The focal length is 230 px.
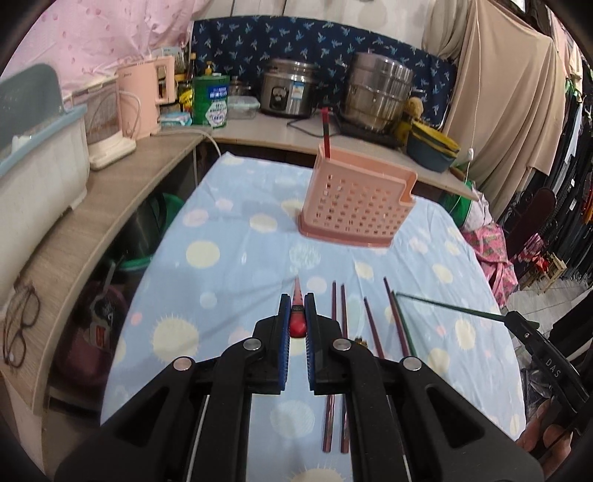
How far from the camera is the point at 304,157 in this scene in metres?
0.711

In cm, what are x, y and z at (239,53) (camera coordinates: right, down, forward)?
(-29.8, -97.5, 86.1)

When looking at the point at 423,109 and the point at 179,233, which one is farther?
the point at 423,109

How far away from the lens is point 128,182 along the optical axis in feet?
1.154

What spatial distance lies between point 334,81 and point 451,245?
1000 mm

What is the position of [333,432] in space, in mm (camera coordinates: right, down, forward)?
(40, 211, 183)

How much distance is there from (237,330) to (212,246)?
0.460ft

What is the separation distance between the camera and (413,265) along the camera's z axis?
0.396 m

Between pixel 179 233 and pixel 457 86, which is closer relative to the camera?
pixel 179 233

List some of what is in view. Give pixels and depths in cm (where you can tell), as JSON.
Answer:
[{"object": "pink kettle", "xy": [143, 98], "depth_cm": 43.5}, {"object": "pink perforated utensil basket", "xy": [356, 208], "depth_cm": 35.6}, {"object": "red chopstick", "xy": [297, 308]}, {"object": "wooden counter", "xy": [93, 223]}]

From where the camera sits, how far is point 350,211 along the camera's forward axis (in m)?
0.356

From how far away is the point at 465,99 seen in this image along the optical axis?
30.93 inches

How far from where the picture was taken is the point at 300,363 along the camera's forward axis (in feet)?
0.789

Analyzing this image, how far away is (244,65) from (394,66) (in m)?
0.771

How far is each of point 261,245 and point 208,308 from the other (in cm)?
13.3

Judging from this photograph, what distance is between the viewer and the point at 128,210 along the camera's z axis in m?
0.304

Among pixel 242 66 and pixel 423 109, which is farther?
pixel 242 66

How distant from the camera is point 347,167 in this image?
29.8 centimetres
